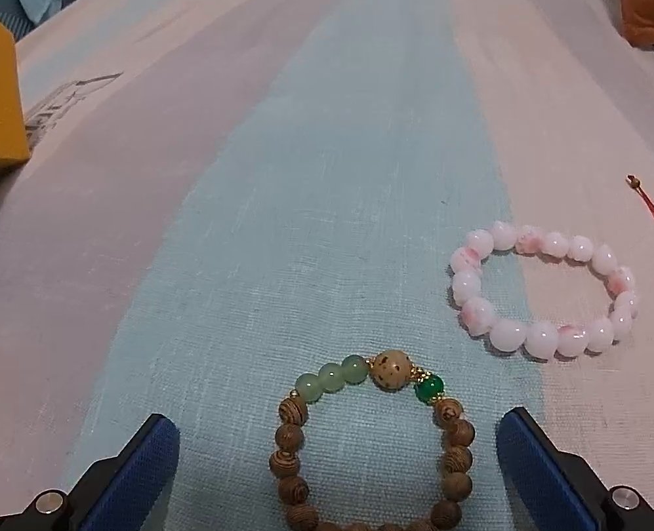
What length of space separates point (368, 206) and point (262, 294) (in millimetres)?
61

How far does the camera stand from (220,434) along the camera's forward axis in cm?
10.8

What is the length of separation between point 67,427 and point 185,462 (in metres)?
0.05

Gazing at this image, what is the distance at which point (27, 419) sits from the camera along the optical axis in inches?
4.31

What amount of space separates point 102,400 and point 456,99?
26.3 centimetres

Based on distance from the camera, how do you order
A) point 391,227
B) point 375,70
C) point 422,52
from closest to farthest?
point 391,227 < point 375,70 < point 422,52

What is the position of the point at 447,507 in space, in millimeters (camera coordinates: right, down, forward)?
(31, 61, 86)

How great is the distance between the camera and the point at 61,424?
10.9 centimetres

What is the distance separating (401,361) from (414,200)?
8.4 cm

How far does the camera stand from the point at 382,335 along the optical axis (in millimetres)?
128

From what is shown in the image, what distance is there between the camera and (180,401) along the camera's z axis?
4.52 inches

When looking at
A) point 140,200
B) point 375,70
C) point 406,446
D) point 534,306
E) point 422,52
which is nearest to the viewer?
point 406,446

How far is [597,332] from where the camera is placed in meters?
0.12

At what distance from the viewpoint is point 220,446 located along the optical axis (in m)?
0.10

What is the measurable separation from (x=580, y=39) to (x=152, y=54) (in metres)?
0.54

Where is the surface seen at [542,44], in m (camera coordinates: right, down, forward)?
(0.243, -0.265, 0.368)

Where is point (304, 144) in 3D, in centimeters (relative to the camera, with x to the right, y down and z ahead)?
(-1.2, -6.5, 20.9)

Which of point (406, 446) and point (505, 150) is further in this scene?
point (505, 150)

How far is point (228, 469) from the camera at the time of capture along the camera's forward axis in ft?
0.33

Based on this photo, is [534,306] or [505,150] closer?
[534,306]

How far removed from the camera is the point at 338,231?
161mm

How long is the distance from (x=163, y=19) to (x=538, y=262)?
1.991ft
